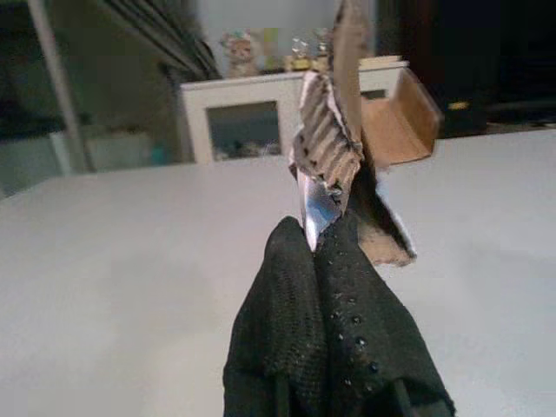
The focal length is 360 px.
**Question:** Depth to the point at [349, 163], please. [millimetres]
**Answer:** approximately 112 millimetres

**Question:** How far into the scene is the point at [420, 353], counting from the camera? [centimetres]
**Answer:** approximately 6.1 centimetres

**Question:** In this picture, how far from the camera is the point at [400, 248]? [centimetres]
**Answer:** approximately 12.4 centimetres

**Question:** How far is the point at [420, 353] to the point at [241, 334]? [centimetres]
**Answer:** approximately 3.2 centimetres

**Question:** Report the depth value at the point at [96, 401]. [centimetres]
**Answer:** approximately 21.7 centimetres

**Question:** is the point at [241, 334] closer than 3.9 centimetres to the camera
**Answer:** no

